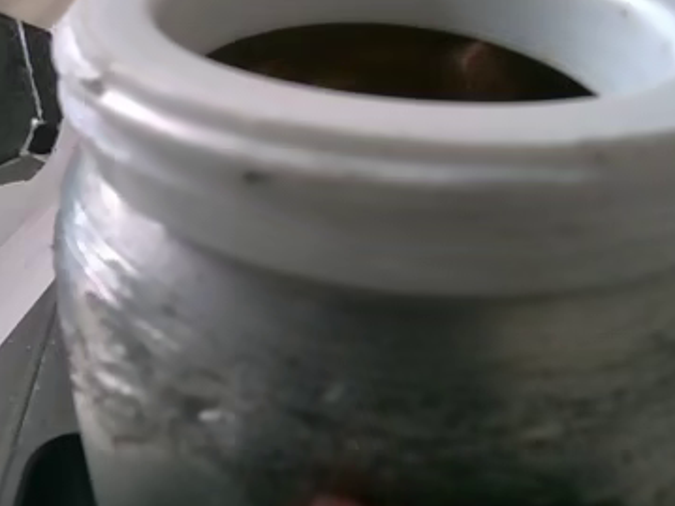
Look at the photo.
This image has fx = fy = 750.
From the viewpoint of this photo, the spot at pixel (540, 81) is 7 cm away.
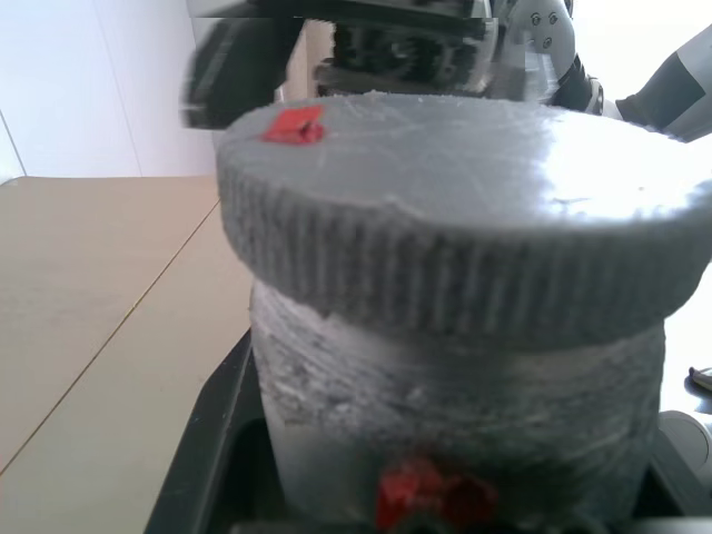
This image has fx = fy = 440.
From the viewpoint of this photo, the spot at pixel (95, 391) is 32 cm away.
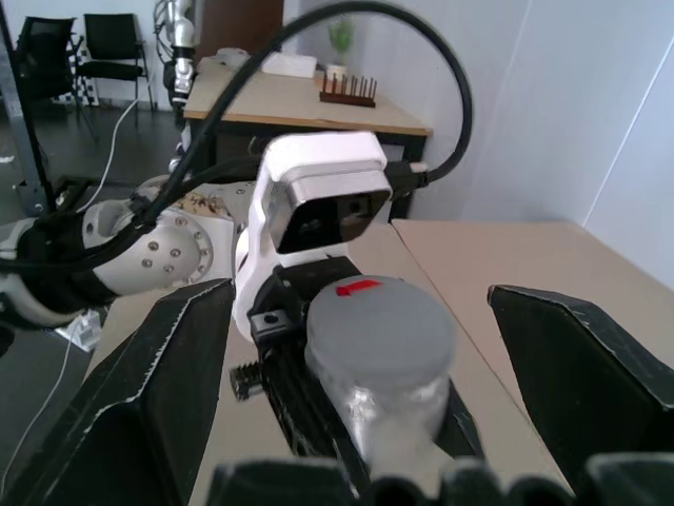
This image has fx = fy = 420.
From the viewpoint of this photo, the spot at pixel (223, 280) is 10 cm away.
